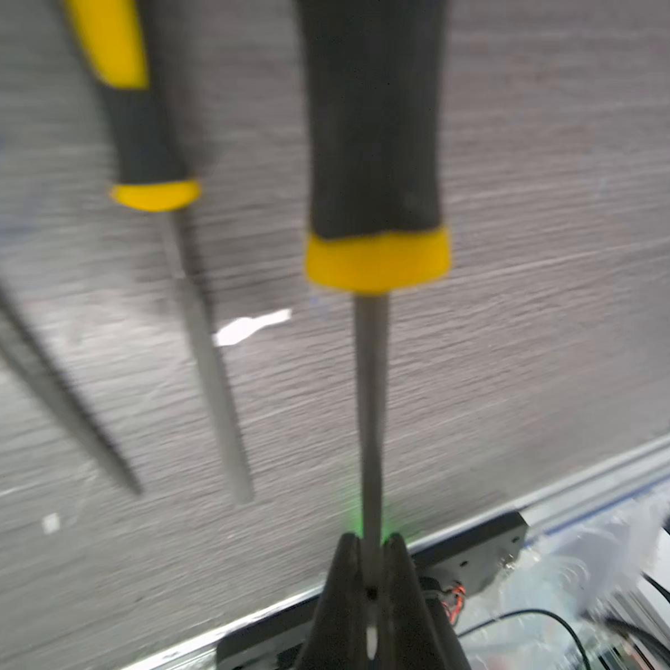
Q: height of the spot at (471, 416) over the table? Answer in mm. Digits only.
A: 0
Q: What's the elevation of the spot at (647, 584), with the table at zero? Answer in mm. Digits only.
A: 21
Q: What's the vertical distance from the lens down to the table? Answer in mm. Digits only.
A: 105
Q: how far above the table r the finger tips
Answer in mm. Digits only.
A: 58
